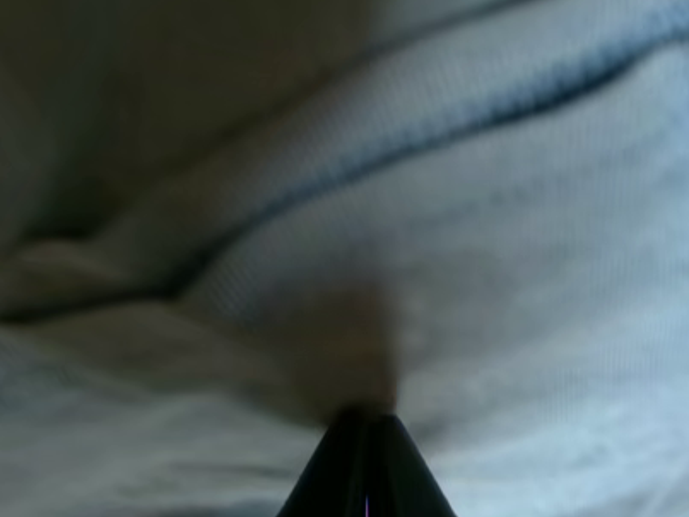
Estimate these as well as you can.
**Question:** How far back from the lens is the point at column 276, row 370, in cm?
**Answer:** 9 centimeters from the camera.

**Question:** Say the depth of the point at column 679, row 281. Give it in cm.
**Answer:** The depth is 9 centimeters.

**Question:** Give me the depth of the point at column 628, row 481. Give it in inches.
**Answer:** 5 inches from the camera.

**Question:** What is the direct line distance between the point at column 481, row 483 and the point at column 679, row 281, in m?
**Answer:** Roughly 0.06 meters.

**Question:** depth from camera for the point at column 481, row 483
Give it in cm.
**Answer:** Maybe 12 centimeters.

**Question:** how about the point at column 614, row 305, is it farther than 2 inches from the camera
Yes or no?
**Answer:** yes

